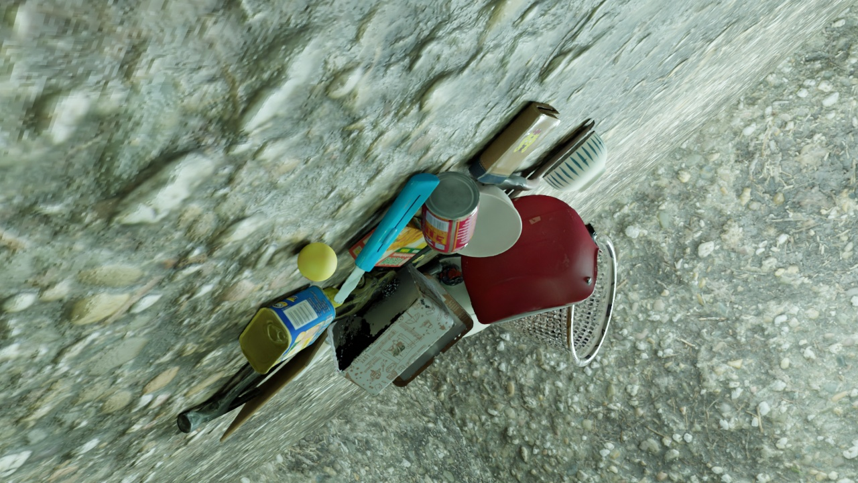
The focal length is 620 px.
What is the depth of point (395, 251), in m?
0.788
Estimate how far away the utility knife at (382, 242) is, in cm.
70.5
